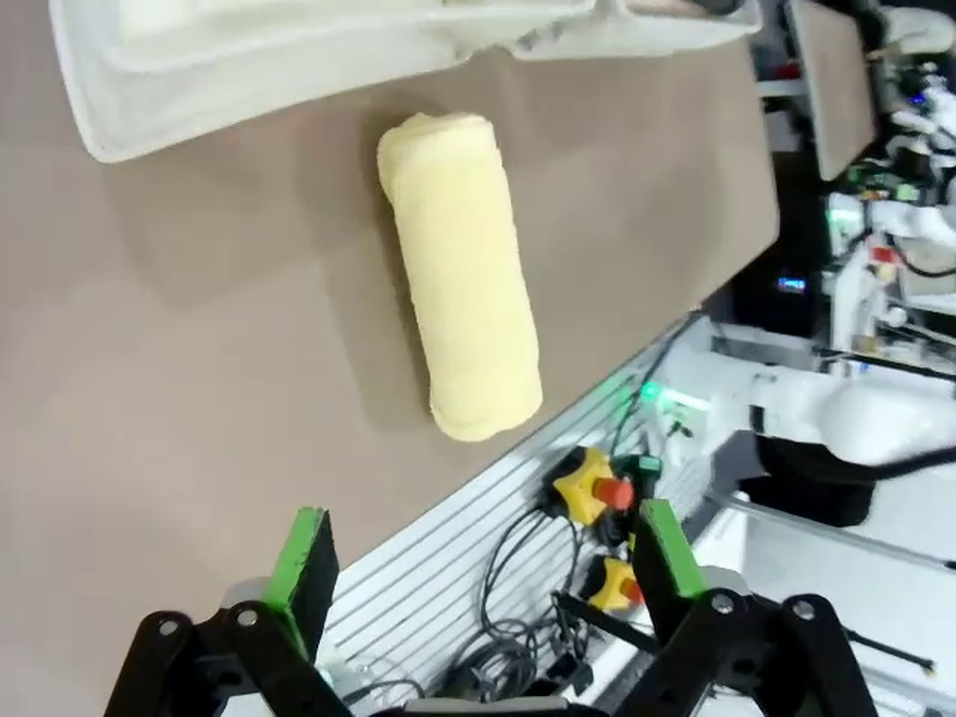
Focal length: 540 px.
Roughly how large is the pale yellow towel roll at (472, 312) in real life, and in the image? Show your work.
Physical span ≈ 20.6 cm
Endpoints: (429, 117), (499, 430)
Span in pixels = √((499 - 429)² + (430 - 117)²) = 321 px
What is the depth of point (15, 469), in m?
0.222
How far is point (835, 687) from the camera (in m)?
0.064
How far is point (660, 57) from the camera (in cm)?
52.6
